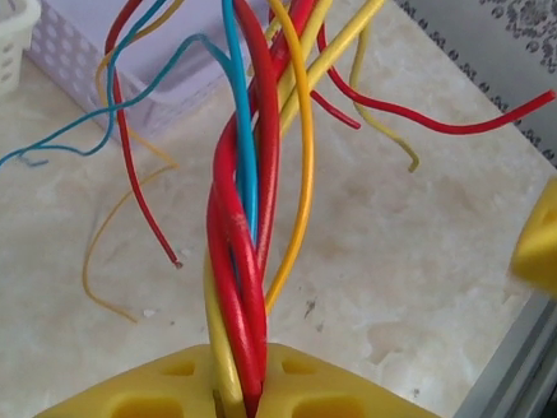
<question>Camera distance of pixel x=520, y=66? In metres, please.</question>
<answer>0.646</answer>
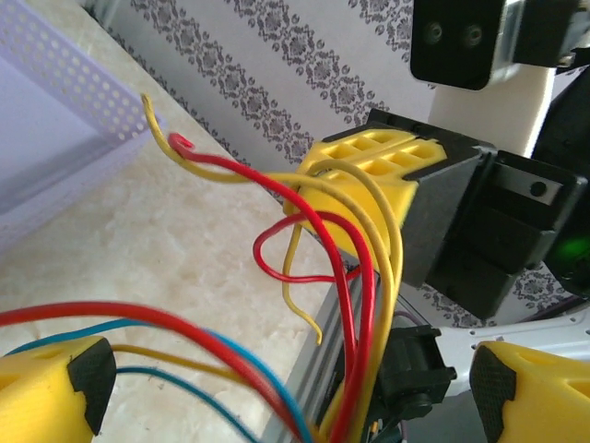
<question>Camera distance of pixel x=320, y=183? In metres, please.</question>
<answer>0.120</answer>
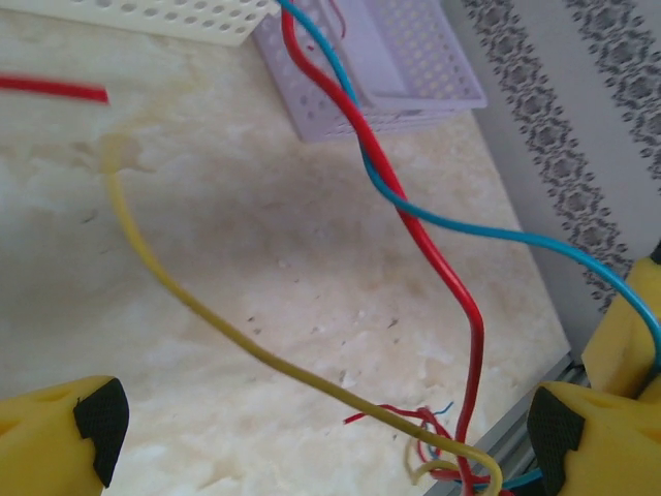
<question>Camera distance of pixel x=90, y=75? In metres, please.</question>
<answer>0.245</answer>
